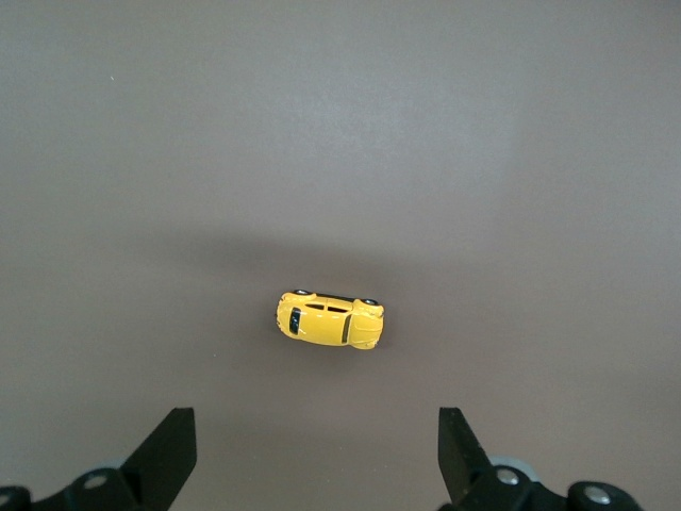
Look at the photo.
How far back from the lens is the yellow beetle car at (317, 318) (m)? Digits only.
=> 0.385
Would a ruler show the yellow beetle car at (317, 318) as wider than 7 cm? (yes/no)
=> no
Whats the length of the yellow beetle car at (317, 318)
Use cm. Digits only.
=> 10.3
